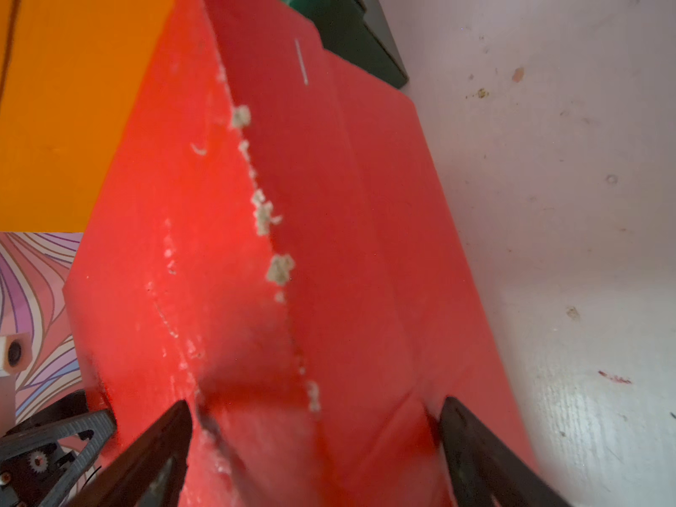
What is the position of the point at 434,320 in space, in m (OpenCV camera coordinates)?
(0.035, 0.024, 0.110)

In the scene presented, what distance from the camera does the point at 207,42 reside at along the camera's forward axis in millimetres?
69

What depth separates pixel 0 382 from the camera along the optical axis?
8.71 inches

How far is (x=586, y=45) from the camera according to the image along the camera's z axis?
0.555 feet

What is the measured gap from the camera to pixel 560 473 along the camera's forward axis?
6.99 inches

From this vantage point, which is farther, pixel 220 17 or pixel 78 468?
pixel 78 468

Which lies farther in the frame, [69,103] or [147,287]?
[69,103]

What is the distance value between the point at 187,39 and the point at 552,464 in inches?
10.33

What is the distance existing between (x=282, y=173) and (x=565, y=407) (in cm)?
20.7

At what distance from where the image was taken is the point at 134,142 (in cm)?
10.6

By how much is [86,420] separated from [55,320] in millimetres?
554

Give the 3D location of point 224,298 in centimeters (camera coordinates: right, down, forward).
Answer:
(-3.3, 1.2, 8.0)

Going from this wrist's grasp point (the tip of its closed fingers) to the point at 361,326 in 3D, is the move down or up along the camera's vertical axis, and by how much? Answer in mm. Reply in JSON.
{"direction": "up", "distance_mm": 32}

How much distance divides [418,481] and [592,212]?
168 mm

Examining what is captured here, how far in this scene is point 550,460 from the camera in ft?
0.591

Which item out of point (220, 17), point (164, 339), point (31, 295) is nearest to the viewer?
point (220, 17)

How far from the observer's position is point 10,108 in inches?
5.30

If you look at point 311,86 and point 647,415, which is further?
point 647,415

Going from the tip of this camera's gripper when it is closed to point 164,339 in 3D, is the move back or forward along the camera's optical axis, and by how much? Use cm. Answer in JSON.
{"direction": "forward", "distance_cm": 1.8}

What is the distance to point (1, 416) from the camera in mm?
217

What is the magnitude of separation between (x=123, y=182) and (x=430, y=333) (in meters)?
0.142

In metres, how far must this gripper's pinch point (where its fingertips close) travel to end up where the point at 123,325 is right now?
0.130

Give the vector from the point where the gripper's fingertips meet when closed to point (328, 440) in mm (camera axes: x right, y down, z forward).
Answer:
(4, -11, -30)

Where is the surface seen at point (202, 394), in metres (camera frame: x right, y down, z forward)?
(-0.048, 0.046, 0.096)

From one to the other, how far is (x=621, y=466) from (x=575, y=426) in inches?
0.90

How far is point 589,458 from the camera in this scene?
6.73 inches

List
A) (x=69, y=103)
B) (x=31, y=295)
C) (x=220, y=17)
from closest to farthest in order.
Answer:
(x=220, y=17) → (x=69, y=103) → (x=31, y=295)
